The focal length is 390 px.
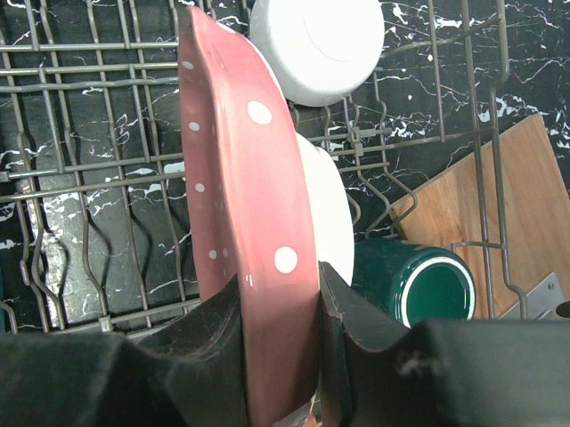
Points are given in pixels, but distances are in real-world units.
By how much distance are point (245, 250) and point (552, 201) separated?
18.40 inches

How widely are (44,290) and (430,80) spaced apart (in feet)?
1.276

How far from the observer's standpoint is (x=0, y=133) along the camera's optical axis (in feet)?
0.878

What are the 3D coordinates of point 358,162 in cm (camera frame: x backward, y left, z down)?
(-35.5, -6.8, -4.7)

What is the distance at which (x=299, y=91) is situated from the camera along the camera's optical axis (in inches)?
12.08

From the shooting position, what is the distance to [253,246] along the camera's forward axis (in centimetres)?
9.4

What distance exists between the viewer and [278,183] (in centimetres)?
10.0

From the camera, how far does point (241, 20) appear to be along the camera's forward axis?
32.1 centimetres

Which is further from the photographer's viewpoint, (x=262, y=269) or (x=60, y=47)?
(x=60, y=47)

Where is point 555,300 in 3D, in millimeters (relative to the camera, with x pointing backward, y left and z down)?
(-435, -312, 100)

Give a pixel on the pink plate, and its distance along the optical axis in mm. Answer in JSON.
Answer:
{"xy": [240, 160], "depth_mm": 96}

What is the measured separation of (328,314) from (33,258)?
26.4 cm

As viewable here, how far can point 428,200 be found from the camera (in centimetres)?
37.6

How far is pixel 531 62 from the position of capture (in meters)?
0.436

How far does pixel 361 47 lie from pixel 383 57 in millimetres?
81

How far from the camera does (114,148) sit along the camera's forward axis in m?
0.287

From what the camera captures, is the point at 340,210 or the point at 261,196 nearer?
the point at 261,196

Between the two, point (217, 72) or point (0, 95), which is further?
point (0, 95)
